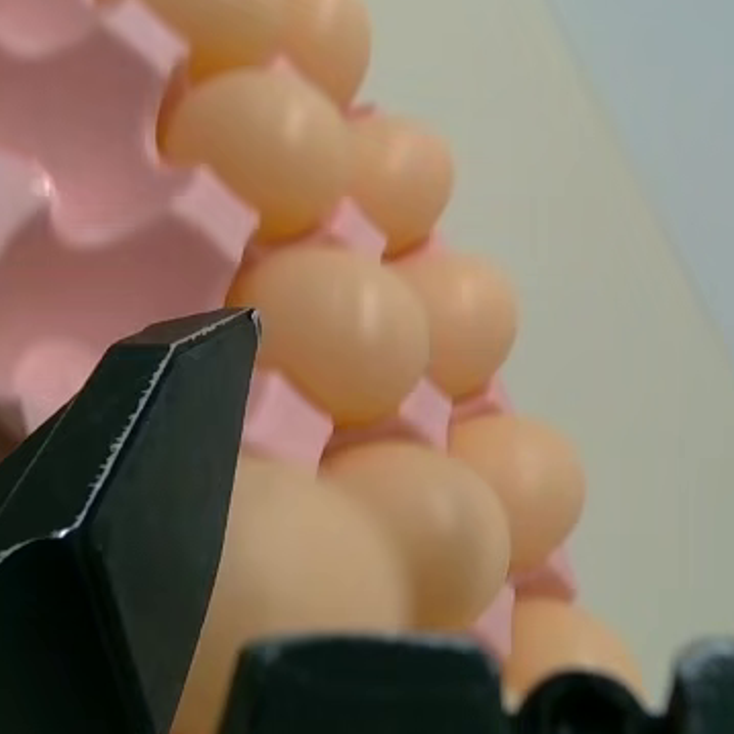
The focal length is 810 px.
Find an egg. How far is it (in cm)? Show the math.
Pixel: (346, 330)
Endpoints: (256, 266), (414, 385)
Span in the image = sqrt((414 - 256)^2 + (385 - 266)^2) = 198 px
Actual span: about 4.0 cm
Distance from the camera = focal length * actual span / span in the image = 810 * 4.0 / 198 = 16.4 cm
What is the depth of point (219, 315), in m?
0.092
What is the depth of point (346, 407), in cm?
15.7
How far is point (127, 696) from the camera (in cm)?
6.3
